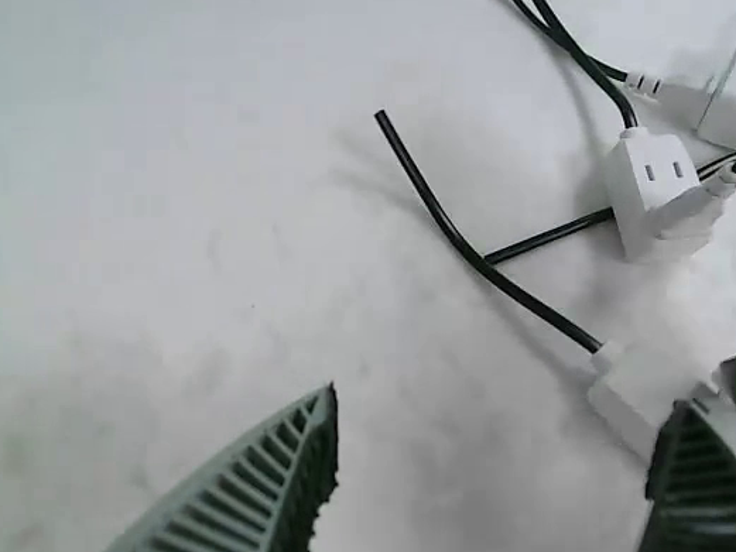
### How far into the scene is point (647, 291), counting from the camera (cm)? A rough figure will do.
I'd say 23 cm.

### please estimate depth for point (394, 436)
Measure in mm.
Depth: 205 mm.

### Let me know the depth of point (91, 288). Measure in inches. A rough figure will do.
About 8 in.

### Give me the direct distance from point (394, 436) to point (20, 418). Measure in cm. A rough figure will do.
My estimate is 12 cm.

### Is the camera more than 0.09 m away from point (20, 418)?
yes

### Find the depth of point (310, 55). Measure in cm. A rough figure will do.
It's roughly 25 cm from the lens.

